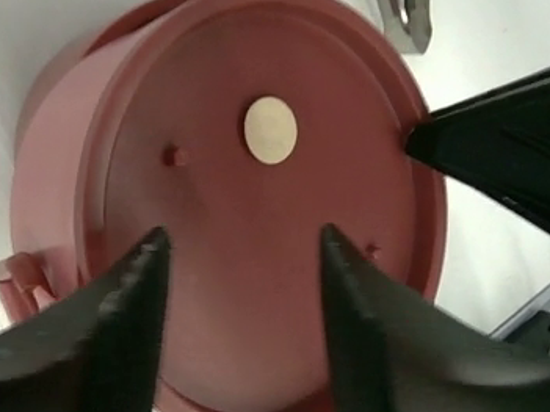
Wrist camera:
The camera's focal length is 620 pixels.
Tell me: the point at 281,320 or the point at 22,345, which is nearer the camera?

the point at 22,345

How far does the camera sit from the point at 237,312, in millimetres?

193 mm

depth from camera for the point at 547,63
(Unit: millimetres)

525 mm

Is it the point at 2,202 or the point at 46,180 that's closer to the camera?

the point at 46,180

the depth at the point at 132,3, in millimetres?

323 mm

